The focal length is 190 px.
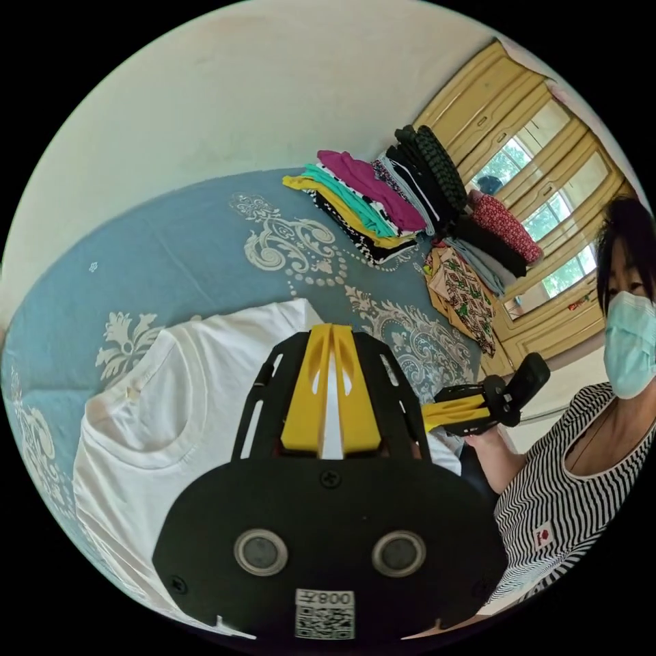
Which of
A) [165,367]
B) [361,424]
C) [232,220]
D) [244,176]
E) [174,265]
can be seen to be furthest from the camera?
[244,176]

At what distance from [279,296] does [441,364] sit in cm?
46.5

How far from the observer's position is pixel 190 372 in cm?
24.2

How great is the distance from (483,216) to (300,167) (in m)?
0.87

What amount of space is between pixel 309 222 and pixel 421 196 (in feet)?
1.82

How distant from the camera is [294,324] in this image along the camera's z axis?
1.146 feet

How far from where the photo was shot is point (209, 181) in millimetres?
400

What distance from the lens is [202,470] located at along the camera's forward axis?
19.6 centimetres

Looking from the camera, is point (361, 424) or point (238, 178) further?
point (238, 178)

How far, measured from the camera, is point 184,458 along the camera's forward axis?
0.622ft

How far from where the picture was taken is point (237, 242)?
372 mm

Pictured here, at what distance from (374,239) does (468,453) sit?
685 millimetres

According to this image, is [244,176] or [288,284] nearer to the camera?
[288,284]

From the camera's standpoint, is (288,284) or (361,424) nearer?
(361,424)

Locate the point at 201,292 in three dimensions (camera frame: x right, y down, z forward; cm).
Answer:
(-23.6, -7.6, 30.0)

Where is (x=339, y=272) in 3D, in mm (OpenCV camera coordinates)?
(20, -154, 466)

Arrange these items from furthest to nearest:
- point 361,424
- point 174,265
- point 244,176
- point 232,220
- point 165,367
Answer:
point 244,176, point 232,220, point 174,265, point 165,367, point 361,424

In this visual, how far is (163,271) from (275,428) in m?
0.40

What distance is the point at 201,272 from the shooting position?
0.31m

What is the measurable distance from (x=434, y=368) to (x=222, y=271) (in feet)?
1.85

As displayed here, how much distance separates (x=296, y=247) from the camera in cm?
44.0

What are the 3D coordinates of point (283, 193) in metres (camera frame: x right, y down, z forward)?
(-0.152, -0.452, 0.512)

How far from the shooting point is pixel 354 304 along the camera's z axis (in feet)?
1.46
